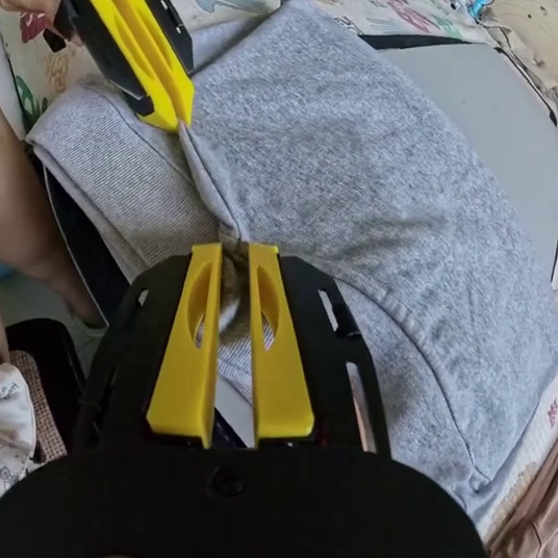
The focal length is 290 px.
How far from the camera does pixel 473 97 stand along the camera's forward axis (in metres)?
0.448

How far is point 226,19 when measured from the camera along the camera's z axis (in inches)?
10.79

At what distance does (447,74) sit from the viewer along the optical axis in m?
0.435

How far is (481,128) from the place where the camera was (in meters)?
0.410
